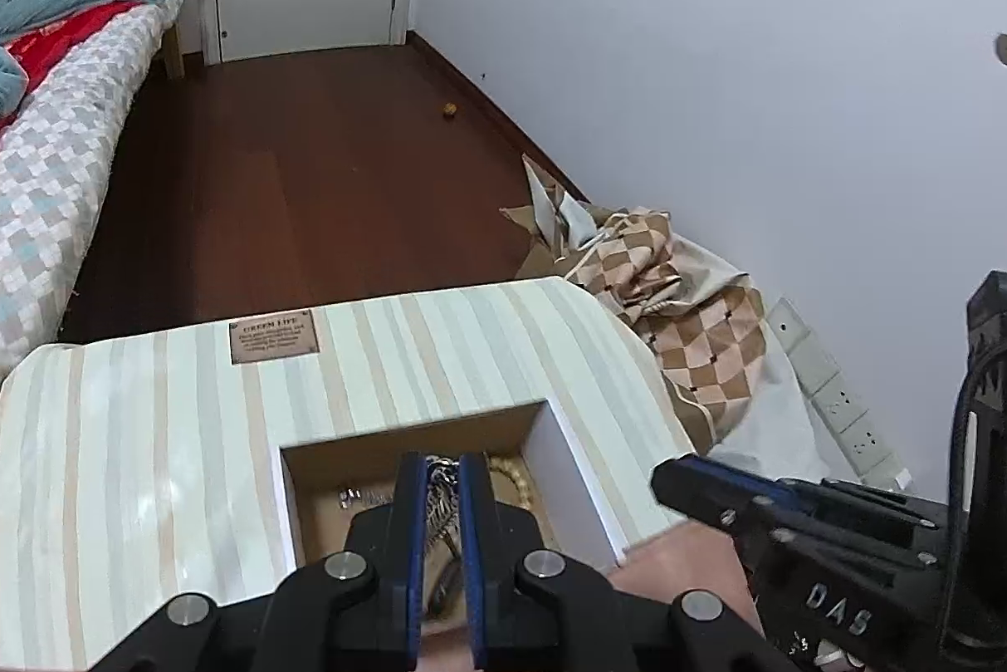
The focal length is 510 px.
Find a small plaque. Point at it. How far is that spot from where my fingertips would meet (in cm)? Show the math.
Where the fingertips would meet: pixel (436, 465), depth ~ 13.1 cm
Small plaque: pixel (270, 335), depth ~ 41.8 cm
Ahead = object depth - fingertip depth = 41.8 - 13.1 = 28.7 cm
Right of the fingertips ~ -14.2 cm
Down from the fingertips ~ -3.3 cm
Distance = sqrt(ahead**2 + right**2 + down**2) = sqrt(28.7**2 + (-14.2)**2 + (-3.3)**2) = 32.2 cm
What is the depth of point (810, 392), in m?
0.731
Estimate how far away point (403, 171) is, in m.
1.416
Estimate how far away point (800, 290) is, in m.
0.729
